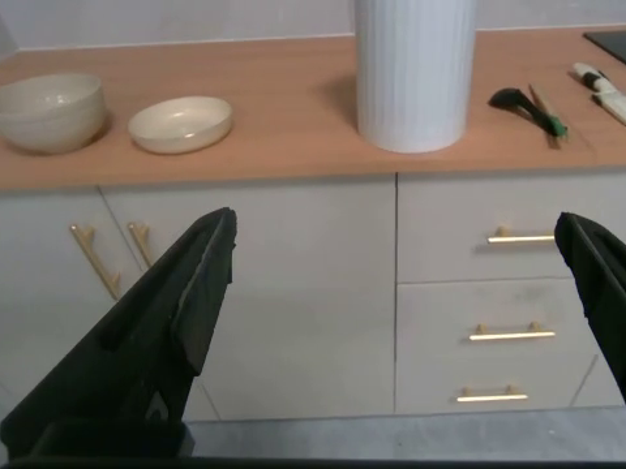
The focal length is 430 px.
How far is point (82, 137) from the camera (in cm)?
52.0
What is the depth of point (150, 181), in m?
0.484
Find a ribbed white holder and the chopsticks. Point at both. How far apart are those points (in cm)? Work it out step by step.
Ribbed white holder: pixel (415, 72), depth ≈ 43.1 cm
Chopsticks: pixel (543, 108), depth ≈ 55.6 cm
Gap in the image plane ≈ 17.9 cm
Depth gap = 55.6 − 43.1 = 12.5 cm
Total distance = √(gap in the image plane² + depth gap²) = √(17.9² + 12.5²) = 21.8 cm
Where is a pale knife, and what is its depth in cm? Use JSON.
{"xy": [620, 104], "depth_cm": 55.4}
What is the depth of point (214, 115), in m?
0.565
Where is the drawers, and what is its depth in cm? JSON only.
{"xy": [526, 287], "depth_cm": 63.2}
